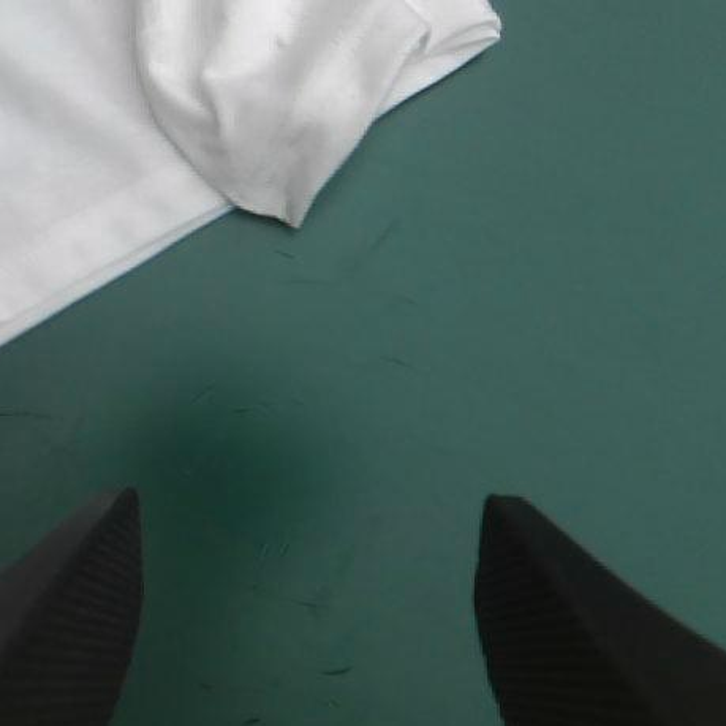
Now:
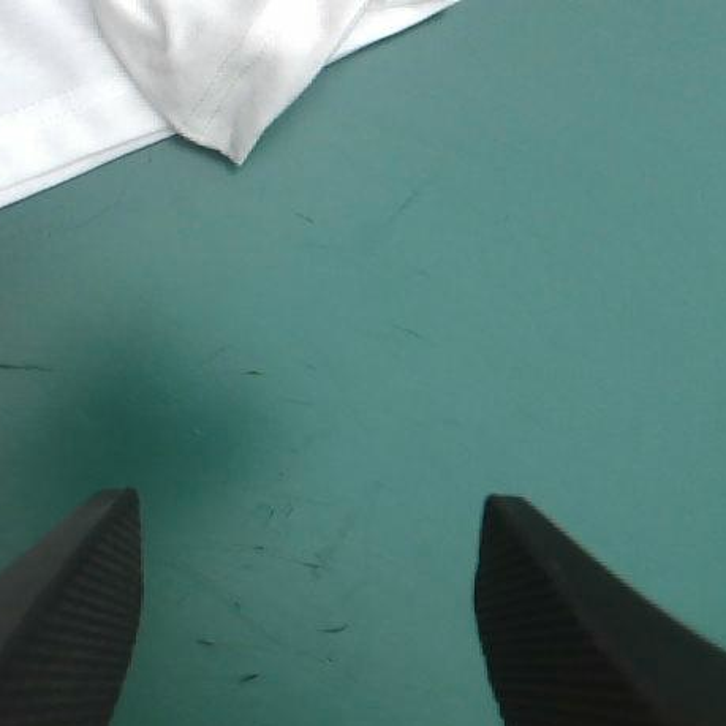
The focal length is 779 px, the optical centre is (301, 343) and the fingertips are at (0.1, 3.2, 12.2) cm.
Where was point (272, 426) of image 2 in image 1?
[274, 465]
